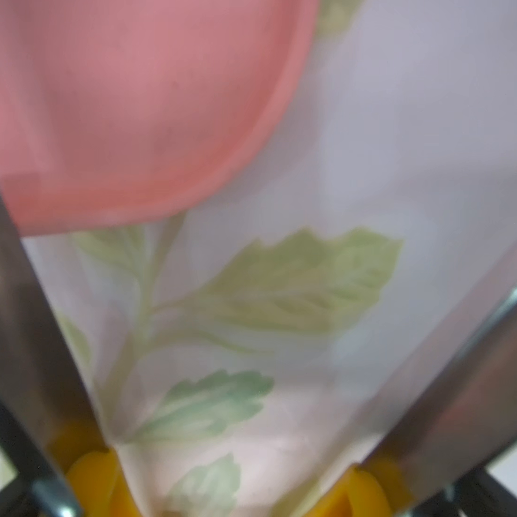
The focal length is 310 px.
In its own frame, the gripper should go toward the pink tray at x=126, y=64 by 0.02 m left and 0.09 m up.
